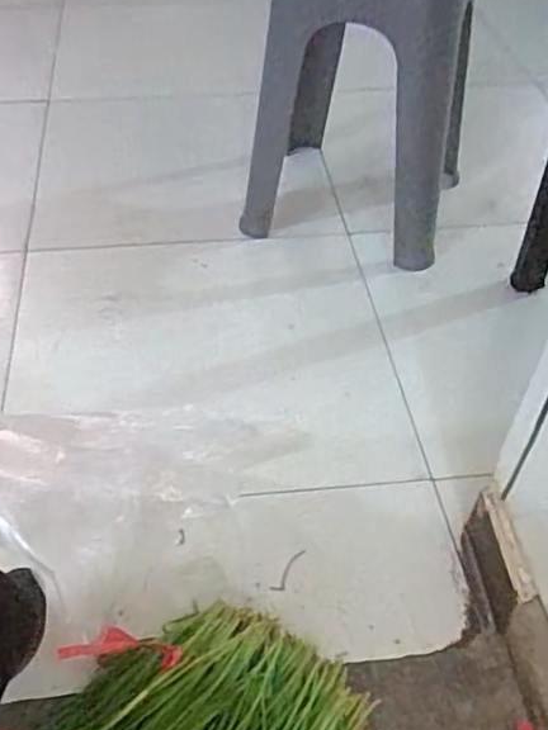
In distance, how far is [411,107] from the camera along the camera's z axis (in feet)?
4.435

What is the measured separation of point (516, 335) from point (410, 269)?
0.808 feet

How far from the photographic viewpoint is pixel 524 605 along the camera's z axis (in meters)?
0.756

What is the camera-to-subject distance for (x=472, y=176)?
158.9 centimetres

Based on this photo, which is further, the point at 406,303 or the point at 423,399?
the point at 406,303

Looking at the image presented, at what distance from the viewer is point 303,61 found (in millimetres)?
1284

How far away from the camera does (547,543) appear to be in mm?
721

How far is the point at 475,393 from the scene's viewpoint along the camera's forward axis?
3.742 ft

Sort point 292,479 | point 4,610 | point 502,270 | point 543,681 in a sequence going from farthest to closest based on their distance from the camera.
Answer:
point 502,270 > point 292,479 > point 543,681 > point 4,610

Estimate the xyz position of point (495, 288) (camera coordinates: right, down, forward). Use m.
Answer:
(0.393, -0.133, 1.322)

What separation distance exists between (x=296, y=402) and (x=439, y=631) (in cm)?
39.2

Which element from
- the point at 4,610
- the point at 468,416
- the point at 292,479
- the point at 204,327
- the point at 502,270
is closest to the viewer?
the point at 4,610

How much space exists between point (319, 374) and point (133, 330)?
1.037 ft

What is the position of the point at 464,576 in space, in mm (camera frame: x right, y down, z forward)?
(237, 262, 885)

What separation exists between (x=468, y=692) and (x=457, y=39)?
3.361 feet

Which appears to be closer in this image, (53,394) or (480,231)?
(53,394)

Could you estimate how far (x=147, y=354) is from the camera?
3.870 feet

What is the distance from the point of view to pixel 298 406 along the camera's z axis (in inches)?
42.37

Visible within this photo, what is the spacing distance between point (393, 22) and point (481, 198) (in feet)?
1.342

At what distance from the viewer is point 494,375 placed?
116.8 centimetres

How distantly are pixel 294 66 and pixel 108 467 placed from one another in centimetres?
79.4

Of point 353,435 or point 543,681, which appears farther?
point 353,435

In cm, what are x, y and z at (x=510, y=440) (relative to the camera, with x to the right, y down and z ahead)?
(27.6, 8.9, 84.8)
